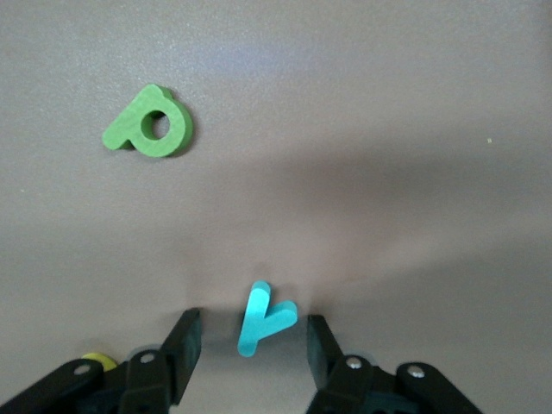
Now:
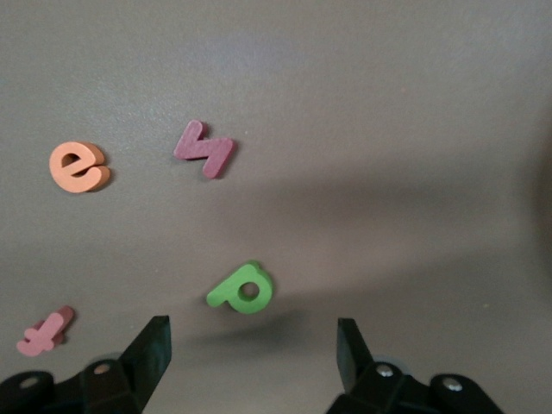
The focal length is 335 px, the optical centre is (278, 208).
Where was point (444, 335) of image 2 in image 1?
[429, 186]
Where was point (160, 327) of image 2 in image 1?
on the gripper
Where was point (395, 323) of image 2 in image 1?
[360, 171]
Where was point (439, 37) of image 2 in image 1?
out of view
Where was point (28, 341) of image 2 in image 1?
out of view
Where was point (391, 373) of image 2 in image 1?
on the gripper
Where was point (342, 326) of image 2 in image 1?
on the gripper
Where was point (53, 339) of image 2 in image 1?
out of view
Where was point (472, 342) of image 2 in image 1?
[467, 196]
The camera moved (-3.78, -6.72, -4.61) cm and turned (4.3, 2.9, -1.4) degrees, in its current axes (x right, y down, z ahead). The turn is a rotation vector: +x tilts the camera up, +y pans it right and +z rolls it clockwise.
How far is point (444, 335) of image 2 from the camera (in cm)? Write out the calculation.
Match in image 1: (429, 186)
Lens distortion: small
Corrected for the turn = (429, 186) rotated by (-4.3, -2.9, 1.4) degrees = (409, 215)
Shift in y = 215 - 335 = -120 px
Pixels from centre = 215 - 208 = 7 px
Depth = (focal length × move down - pixels from centre × move ahead) / shift = (335 × (-6.72) - 7 × (-4.61)) / (-120) = (-2251.2 - (-32.27)) / (-120) = -2218.93 / (-120) = 18.5 cm
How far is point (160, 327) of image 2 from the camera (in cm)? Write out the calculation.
Match in image 1: it moves with the camera, so can't triangulate
Depth by eye ≈ 14.2 cm
